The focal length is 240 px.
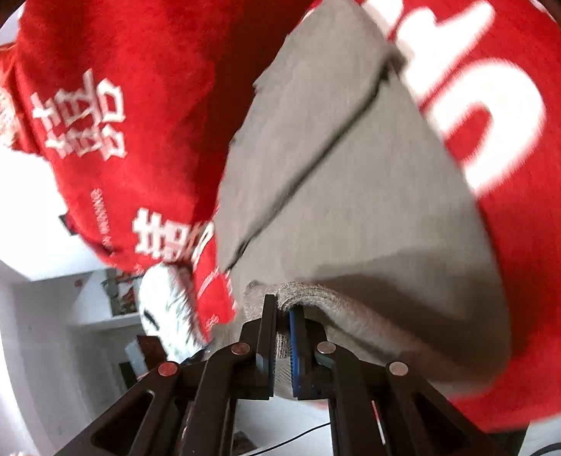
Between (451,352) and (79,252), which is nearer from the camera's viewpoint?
(451,352)

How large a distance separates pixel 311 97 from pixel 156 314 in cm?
111.1

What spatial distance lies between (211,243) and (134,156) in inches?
14.10

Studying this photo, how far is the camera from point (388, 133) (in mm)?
129

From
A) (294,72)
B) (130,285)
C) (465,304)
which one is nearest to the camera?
(465,304)

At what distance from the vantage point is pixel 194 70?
0.264 meters

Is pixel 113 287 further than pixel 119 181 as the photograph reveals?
Yes

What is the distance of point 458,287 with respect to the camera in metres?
0.097

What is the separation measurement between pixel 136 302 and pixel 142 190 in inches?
119.18

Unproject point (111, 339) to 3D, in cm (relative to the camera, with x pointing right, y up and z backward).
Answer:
(-293.0, -185.6, -298.9)

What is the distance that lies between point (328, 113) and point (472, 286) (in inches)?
6.00

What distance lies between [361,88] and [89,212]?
84.4 cm

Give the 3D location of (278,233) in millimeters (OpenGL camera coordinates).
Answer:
(-3, -6, -258)

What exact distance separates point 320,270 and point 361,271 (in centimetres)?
4.6

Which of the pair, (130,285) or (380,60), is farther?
(130,285)

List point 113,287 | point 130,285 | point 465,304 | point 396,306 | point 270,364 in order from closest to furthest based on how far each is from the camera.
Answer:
point 270,364, point 465,304, point 396,306, point 113,287, point 130,285

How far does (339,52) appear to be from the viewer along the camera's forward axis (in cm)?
14.5

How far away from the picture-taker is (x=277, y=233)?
26.0cm

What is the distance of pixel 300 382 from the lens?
6.2 centimetres

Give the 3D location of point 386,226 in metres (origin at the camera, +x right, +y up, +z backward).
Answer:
(0.066, 0.002, -0.139)

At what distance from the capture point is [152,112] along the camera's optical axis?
1.064 ft

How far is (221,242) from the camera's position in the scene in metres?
0.453

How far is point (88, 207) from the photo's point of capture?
58.8 centimetres
